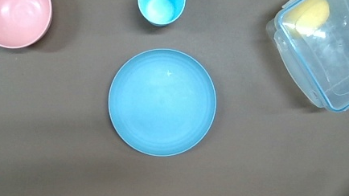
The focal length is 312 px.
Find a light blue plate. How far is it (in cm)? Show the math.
Position in the image: (161, 102)
Edge pixels: (108, 102), (216, 102)
Span in the image = 216 - 108 = 108 px
Real span ≈ 20.6 cm
Distance = focal length · real span / span in the image = 312 · 20.6 / 108 = 59.5 cm
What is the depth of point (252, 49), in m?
0.589
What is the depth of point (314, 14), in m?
0.530
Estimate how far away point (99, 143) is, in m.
0.610
